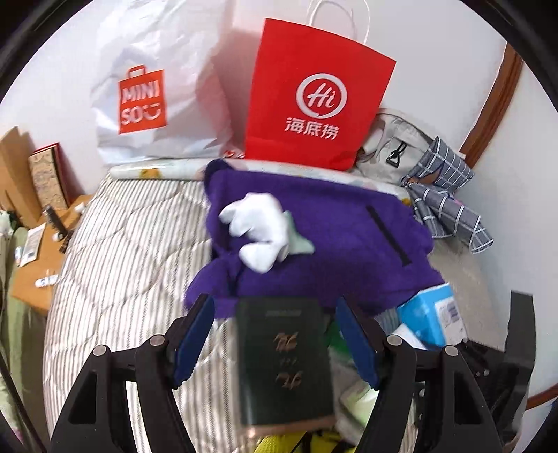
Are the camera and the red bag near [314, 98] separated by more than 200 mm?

yes

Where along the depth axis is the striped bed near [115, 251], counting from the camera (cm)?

23.3 cm

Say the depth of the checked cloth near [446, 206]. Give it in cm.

31.6 cm

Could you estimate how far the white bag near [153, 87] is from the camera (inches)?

7.8 in

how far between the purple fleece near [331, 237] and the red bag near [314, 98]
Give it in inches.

9.1 in

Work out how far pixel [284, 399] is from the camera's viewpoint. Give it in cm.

13.1 cm

